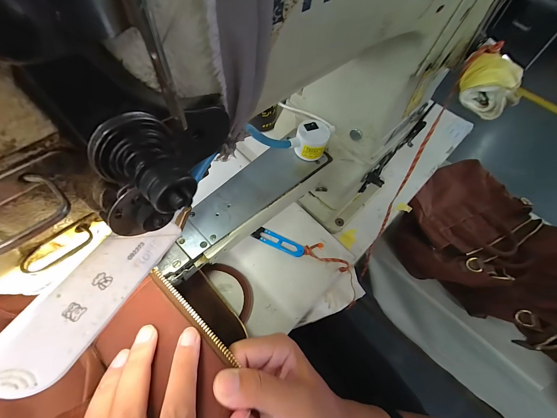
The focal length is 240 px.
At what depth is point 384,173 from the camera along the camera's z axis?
0.486 metres

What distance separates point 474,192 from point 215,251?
0.716 m

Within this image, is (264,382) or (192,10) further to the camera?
(264,382)

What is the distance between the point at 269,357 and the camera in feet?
0.669

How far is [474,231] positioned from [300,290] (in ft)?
1.605

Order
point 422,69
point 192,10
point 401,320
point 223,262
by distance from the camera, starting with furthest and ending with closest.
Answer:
point 401,320 > point 223,262 > point 422,69 > point 192,10

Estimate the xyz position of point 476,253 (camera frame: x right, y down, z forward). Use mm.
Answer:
(428, 95, 524)

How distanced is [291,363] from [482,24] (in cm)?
31.7

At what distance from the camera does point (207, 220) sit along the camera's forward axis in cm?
24.1

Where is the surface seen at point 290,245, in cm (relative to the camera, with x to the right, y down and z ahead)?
(1.8, 5.7, 37.6)

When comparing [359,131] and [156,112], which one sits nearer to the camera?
[156,112]

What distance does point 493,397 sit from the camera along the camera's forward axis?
68.6 centimetres

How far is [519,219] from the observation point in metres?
0.578

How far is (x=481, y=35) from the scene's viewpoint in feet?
0.657

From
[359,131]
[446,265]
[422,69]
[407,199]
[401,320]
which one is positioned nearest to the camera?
[422,69]

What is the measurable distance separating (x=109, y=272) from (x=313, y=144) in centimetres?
22.1

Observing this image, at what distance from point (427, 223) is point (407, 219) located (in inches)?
1.70

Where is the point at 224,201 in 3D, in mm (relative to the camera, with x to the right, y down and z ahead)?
(-56, -8, 253)

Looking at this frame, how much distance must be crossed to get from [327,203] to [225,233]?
18.4cm

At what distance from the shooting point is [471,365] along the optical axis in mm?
649

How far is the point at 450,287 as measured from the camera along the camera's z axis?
0.567 m

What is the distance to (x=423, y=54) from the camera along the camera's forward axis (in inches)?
7.51
